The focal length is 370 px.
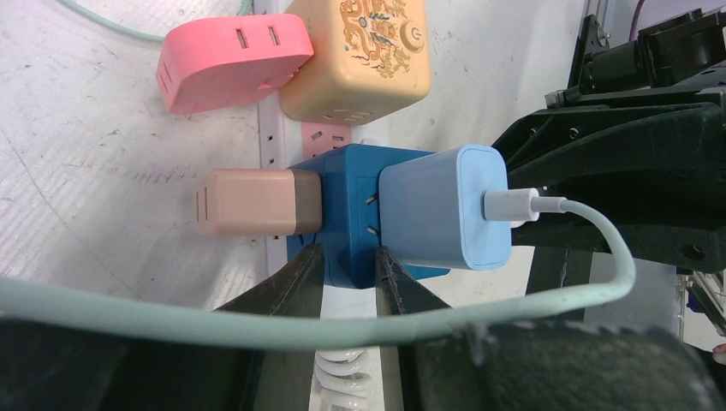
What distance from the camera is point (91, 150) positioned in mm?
168

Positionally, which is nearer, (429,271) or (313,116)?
(429,271)

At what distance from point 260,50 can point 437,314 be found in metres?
0.113

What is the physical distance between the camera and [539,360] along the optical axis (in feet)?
0.104

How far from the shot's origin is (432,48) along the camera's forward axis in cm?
32.0

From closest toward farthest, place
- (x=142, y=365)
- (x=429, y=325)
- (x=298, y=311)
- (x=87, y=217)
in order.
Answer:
(x=142, y=365)
(x=429, y=325)
(x=298, y=311)
(x=87, y=217)

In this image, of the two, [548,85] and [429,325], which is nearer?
[429,325]

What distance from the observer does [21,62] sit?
156mm

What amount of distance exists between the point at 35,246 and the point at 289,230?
4.30 inches

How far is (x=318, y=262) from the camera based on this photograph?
12.9 centimetres

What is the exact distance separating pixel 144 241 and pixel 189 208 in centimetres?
2.6

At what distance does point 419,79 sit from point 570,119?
84mm

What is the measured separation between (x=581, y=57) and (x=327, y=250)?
51.9 centimetres

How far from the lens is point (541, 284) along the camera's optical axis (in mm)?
401

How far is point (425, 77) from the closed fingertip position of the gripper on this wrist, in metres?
0.091

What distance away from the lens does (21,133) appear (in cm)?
15.4

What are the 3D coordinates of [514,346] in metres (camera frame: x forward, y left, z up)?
(0.033, -0.014, -0.012)

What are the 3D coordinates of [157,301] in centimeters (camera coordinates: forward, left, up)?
(18.0, 10.0, -4.5)

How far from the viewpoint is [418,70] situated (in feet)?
0.568

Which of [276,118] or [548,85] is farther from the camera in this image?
[548,85]

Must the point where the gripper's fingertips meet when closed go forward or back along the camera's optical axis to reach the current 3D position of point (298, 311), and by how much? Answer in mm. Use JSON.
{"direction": "back", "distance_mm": 57}

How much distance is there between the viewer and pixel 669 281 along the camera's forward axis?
2.272ft

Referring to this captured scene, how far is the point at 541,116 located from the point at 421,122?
0.367 feet

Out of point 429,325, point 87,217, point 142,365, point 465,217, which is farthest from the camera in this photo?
point 87,217

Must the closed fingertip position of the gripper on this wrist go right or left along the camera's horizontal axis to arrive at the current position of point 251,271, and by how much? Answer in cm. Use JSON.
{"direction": "left", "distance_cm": 5.7}

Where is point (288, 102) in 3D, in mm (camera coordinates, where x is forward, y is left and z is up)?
(185, 37, 54)

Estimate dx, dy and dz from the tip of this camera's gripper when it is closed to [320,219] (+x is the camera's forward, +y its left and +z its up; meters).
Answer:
(0.005, 0.012, 0.013)
